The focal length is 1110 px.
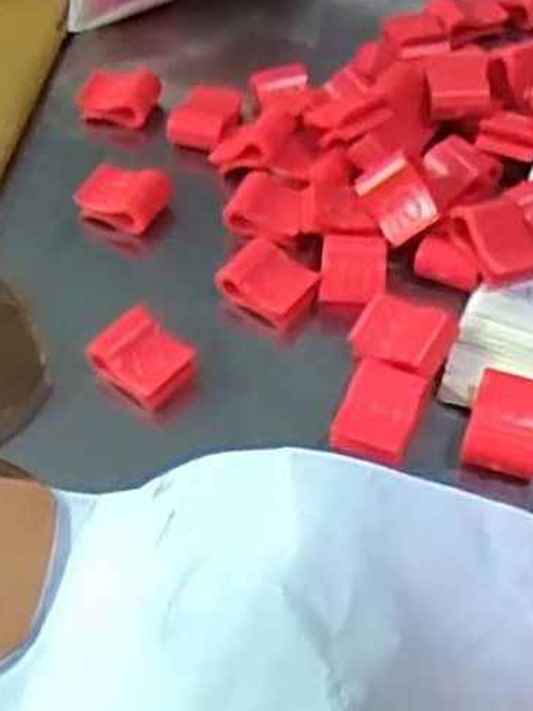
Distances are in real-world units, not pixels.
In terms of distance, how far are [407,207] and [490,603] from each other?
13.1 centimetres

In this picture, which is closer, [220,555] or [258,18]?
[220,555]

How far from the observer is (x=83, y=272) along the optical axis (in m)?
0.360

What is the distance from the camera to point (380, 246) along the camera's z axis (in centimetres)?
35.1

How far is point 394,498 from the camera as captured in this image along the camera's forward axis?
0.899 feet

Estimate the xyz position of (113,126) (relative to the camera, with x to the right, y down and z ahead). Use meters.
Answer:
(-0.057, -0.085, 0.406)

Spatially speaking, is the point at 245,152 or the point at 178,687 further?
the point at 245,152

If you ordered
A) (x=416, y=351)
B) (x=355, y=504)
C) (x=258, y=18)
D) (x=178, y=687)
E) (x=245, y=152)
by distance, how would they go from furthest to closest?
(x=258, y=18)
(x=245, y=152)
(x=416, y=351)
(x=355, y=504)
(x=178, y=687)

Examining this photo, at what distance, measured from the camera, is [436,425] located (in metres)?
0.325

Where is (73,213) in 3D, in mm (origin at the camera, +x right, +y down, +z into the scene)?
(-66, -49, 376)

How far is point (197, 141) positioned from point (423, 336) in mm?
120

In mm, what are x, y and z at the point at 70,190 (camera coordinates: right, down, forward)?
(-69, -58, 387)

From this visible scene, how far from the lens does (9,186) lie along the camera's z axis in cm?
38.3

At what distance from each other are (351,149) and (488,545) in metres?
0.150

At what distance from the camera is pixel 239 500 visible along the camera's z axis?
0.894 feet

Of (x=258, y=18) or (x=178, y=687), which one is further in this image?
(x=258, y=18)

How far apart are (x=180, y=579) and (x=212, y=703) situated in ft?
0.110

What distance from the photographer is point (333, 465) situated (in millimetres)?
277

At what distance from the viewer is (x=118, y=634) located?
10.31 inches

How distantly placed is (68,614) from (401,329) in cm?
12.3

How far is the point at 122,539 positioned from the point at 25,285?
105 mm

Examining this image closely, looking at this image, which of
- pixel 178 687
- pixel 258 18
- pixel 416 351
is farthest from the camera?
pixel 258 18

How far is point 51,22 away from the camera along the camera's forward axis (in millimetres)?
435
